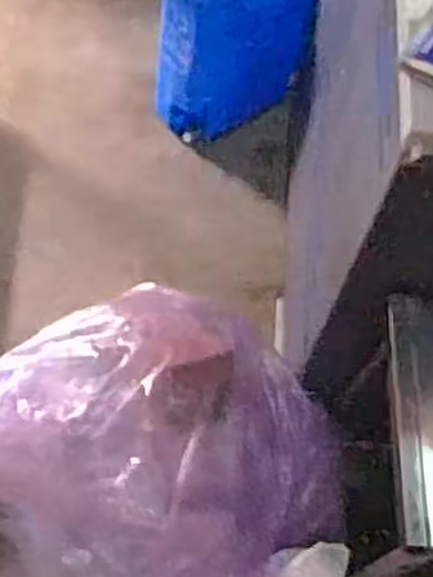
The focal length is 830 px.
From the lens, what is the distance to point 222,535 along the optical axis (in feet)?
4.382

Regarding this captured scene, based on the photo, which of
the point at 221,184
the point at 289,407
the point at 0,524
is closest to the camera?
the point at 0,524

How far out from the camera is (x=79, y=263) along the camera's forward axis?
1.981 meters

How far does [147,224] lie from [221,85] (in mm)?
363

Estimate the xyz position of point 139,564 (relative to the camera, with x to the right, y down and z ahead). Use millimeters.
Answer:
(-121, 442, 1283)

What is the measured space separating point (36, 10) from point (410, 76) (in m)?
1.754

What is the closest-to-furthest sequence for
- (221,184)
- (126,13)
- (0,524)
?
(0,524)
(221,184)
(126,13)

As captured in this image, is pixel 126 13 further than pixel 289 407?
Yes

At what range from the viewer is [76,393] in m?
1.380

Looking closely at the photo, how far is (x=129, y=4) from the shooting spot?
102.00 inches

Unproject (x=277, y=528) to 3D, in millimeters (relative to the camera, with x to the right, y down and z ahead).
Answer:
(106, 408, 1390)

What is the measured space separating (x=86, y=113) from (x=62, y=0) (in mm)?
554

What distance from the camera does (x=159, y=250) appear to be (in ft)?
6.622

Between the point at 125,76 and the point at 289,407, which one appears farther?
the point at 125,76

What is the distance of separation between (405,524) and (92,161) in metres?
1.313

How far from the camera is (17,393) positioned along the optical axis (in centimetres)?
139.5

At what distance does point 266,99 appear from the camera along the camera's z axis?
82.86 inches

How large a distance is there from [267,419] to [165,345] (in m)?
0.221

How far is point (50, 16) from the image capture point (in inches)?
99.62

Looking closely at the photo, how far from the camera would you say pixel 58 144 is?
212.0 cm

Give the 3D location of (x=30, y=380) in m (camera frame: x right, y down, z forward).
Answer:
(-0.324, 0.159, 1.423)

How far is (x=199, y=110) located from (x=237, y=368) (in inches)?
34.57
